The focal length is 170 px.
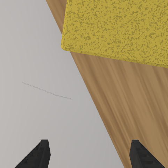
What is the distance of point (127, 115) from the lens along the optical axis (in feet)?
0.503

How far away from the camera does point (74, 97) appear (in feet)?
0.497

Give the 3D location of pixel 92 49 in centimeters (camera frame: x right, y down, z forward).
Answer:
(0.6, -2.4, 12.0)

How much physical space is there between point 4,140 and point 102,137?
0.090m

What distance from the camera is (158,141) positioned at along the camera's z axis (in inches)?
6.19

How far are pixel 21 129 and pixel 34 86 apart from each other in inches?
1.68

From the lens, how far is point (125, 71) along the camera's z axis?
0.146 m

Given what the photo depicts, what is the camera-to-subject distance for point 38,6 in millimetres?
139

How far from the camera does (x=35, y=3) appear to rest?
0.454ft

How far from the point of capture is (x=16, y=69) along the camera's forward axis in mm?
148

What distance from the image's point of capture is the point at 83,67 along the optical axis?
0.146 m

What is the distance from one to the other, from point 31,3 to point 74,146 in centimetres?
12.9

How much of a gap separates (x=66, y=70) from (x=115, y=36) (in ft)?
0.170

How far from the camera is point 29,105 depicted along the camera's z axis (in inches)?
6.04

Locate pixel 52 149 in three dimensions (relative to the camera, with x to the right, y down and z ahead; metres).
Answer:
(-0.029, 0.061, 0.161)

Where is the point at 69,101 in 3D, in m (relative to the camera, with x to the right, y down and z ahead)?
(-0.013, 0.015, 0.152)
